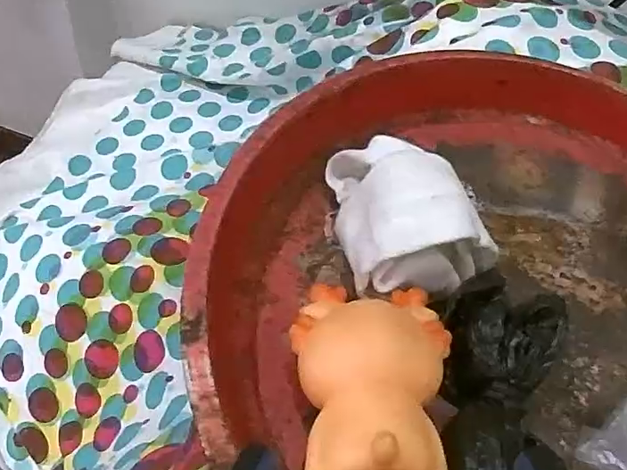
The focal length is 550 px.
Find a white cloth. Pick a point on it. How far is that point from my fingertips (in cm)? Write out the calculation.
Where the fingertips would meet: at (392, 452), depth ≈ 13.1 cm
White cloth: at (405, 226), depth ≈ 20.4 cm
Forward = object depth - fingertip depth = 20.4 - 13.1 = 7.3 cm
Right of the fingertips ≈ 0.5 cm
Down from the fingertips ≈ -6.6 cm
Distance = √(forward² + right² + down²) = √(7.3² + 0.5² + (-6.6)²) = 9.9 cm
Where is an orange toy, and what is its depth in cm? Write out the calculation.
Position in the image: (370, 359)
Opposite edges: (307, 396), (434, 394)
Span in the image = √((434 - 307)² + (396 - 394)²) = 127 px
Actual span ≈ 4.4 cm
Depth = focal length · actual span / span in the image = 550 · 4.4 / 127 = 19.1 cm
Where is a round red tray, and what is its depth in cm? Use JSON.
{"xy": [559, 153], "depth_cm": 31.0}
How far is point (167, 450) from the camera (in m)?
0.228
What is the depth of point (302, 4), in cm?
50.8
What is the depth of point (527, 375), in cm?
20.5
